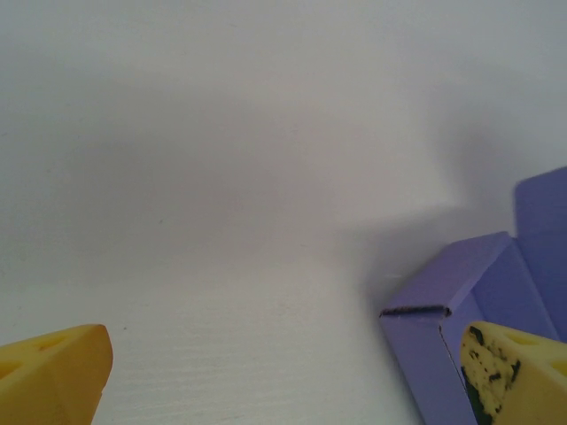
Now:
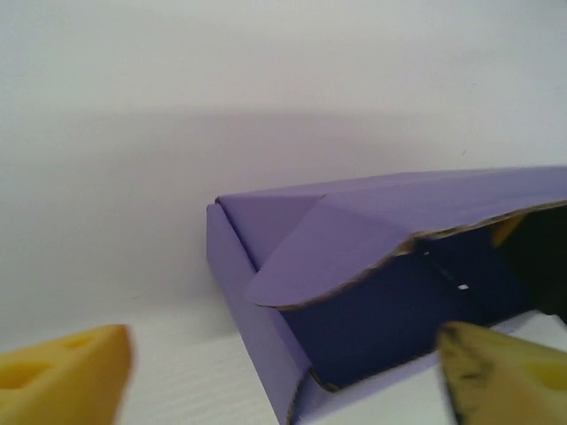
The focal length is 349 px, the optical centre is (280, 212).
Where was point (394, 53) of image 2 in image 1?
[517, 77]
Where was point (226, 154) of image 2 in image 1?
[379, 137]
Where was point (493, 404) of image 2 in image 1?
on the gripper
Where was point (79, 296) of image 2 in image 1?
[261, 232]
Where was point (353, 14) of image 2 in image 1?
[490, 32]
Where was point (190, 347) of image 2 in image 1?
[337, 298]
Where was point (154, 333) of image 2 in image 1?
[312, 279]
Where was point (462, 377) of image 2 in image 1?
on the gripper
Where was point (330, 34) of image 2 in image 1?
[468, 47]
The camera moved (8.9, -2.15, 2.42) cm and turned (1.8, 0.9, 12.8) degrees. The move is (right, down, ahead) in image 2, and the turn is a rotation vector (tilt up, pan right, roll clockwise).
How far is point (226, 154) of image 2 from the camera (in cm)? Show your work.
In image 1: (379, 137)
Lens distortion: small
With the camera's turn undone = (379, 137) rotated by (-1.8, -0.9, -12.8) degrees = (355, 129)
Parallax in x = 355 − 226 = 129 px
Pixels from centre = 355 − 280 = 75 px
Depth = (focal length × move right − pixels from centre × move ahead) / parallax = (349 × 8.9 − 75 × 2.42) / 129 = (3106.1 − 181.5) / 129 = 2924.6 / 129 = 22.7 cm
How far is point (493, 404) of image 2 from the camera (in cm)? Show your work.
In image 1: it moves with the camera, so can't triangulate
Depth by eye ≈ 7.1 cm
